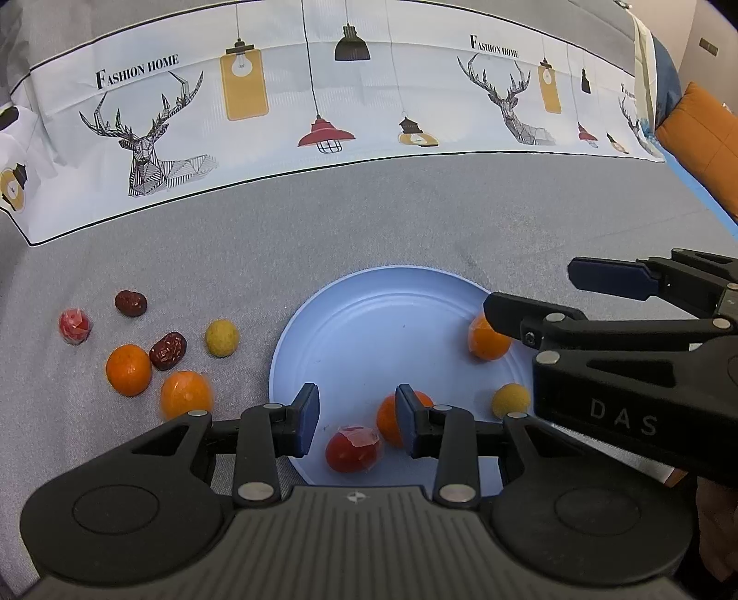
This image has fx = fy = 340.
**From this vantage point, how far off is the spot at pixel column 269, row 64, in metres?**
0.389 m, roughly.

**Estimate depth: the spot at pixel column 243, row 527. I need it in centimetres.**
Roughly 4.9 cm from the viewpoint.

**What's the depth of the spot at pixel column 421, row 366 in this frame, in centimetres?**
The depth is 25.0 cm.

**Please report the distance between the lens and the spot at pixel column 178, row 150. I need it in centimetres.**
38.1 cm from the camera.

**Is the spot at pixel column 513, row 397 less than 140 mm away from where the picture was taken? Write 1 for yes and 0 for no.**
0

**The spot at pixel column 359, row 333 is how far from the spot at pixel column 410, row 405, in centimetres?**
approx 14.6 cm

